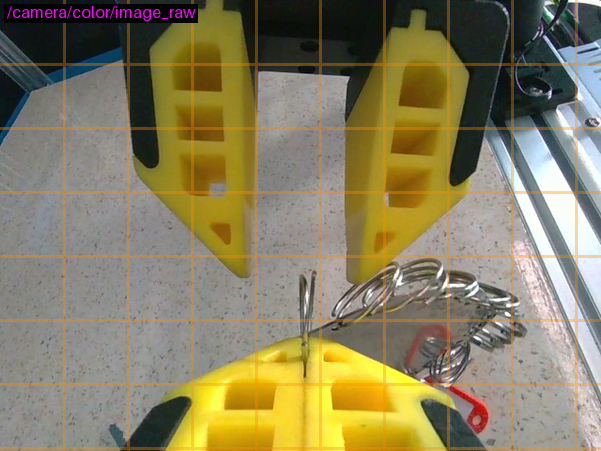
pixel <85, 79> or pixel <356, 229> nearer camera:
pixel <356, 229>
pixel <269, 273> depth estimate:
32.1 cm
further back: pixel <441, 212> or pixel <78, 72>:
pixel <78, 72>
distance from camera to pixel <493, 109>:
33.0 cm
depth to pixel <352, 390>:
7.1 cm
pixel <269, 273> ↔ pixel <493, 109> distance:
25.0 cm
